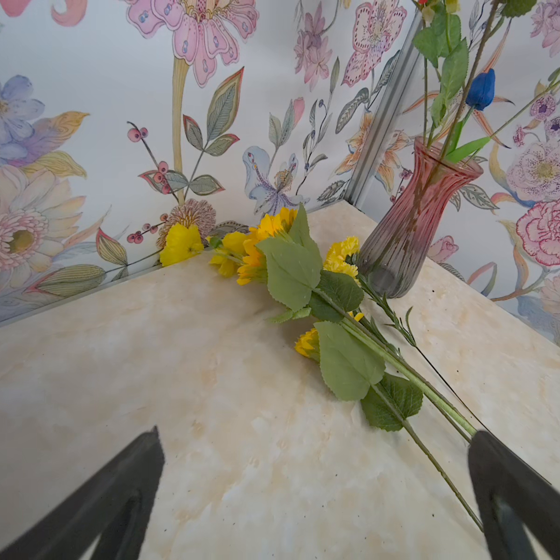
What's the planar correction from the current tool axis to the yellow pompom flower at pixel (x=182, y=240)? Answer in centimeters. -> Left: 17.9 centimeters, down: 6.5 centimeters.
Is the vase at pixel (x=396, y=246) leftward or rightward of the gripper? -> Right.
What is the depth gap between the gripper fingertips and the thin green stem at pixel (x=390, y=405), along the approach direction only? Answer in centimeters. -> 17.5 centimeters.
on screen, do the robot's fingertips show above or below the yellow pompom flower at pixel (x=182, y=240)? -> Below.
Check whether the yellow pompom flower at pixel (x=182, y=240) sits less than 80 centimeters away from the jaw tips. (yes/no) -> Yes.
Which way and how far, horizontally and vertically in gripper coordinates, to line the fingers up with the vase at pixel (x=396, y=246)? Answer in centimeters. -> Right: 12.1 centimeters, down: 9.2 centimeters.
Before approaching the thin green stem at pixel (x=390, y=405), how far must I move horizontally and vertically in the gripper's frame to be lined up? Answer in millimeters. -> Right: 79 millimeters, down: 179 millimeters.
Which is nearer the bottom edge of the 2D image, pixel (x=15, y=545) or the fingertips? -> Pixel (x=15, y=545).
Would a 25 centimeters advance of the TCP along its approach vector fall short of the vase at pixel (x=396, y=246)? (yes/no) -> Yes.
